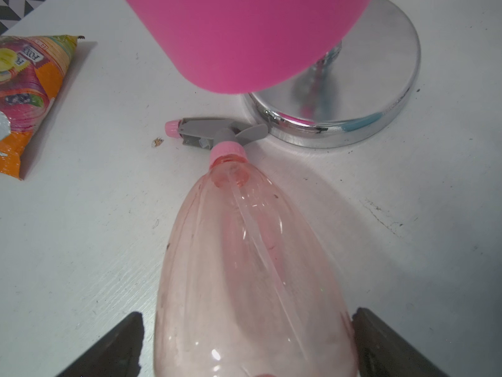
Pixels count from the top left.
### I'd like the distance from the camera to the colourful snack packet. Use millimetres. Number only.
213

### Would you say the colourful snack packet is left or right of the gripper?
left

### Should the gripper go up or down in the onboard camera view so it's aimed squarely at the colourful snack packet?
up

